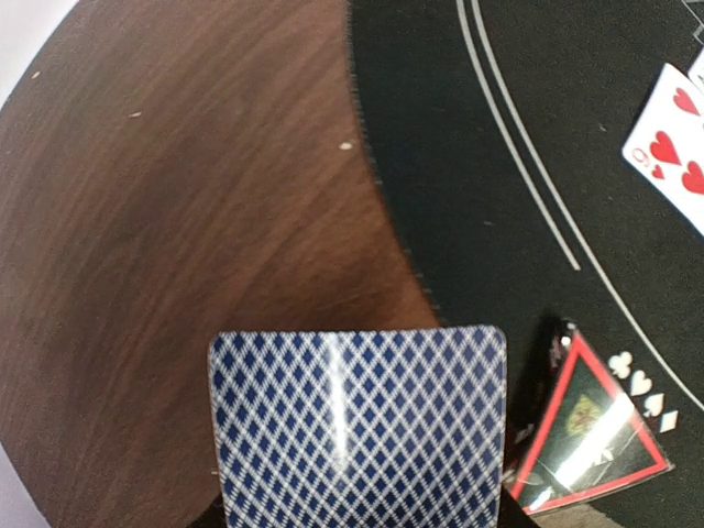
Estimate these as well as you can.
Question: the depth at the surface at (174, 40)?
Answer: 147 millimeters or so.

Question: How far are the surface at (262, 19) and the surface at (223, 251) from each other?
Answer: ~109 millimeters

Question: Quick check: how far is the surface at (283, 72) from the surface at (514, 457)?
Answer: Somewhere around 163 millimeters.

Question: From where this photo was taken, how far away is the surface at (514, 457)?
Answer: The camera is 99 millimeters from the surface at (514, 457).

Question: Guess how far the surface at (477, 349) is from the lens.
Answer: It's about 62 millimeters away.

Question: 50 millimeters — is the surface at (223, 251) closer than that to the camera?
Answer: No.

